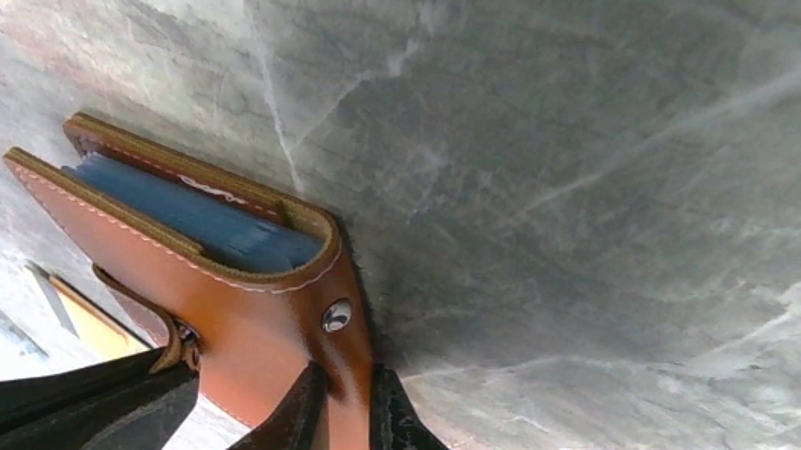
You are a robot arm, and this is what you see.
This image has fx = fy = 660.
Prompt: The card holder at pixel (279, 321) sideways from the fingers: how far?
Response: 13 millimetres left

